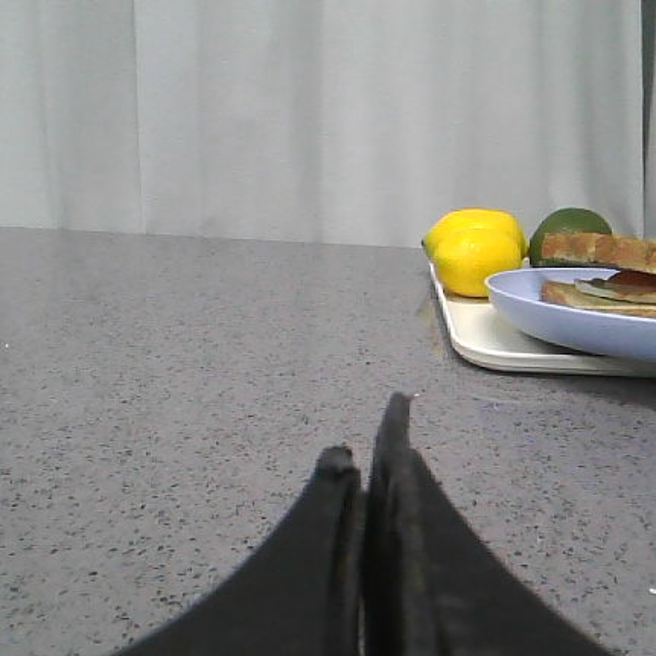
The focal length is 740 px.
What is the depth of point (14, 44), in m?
0.708
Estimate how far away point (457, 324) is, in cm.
53.8
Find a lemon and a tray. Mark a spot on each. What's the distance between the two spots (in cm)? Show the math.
Lemon: at (471, 254), depth ≈ 58.1 cm
Tray: at (474, 320), depth ≈ 55.2 cm
Offset across the image ≈ 5.1 cm
Depth offset = 58.1 - 55.2 = 2.9 cm
Total distance = sqrt(offset across the image^2 + depth offset^2) = sqrt(5.1^2 + 2.9^2) = 5.9 cm
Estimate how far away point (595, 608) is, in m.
0.257
